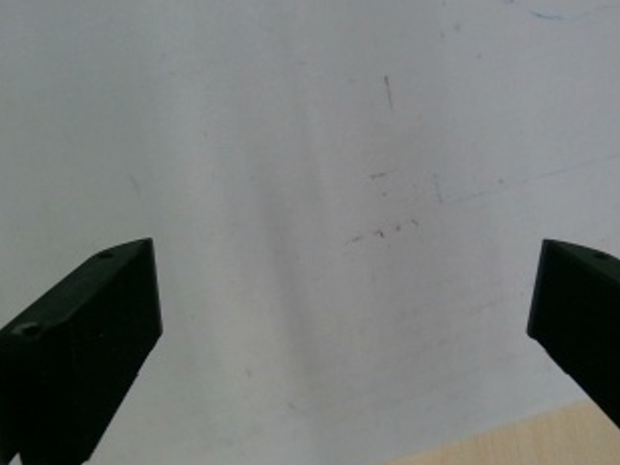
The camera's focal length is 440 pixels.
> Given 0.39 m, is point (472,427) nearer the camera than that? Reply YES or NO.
YES
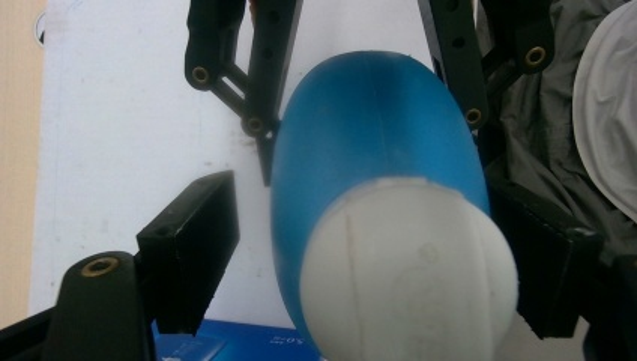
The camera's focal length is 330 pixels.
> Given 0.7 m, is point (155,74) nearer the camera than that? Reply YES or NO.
YES
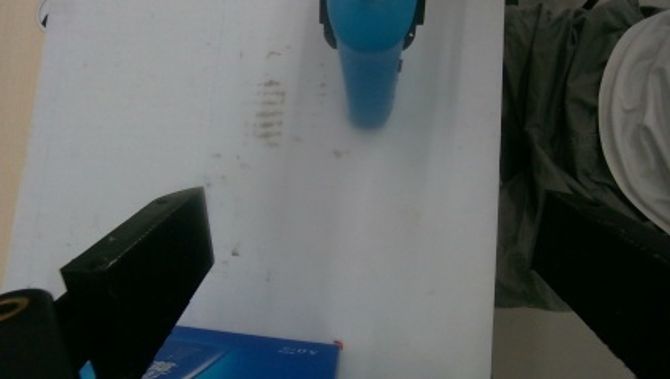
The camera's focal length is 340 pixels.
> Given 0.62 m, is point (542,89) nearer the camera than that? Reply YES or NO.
YES
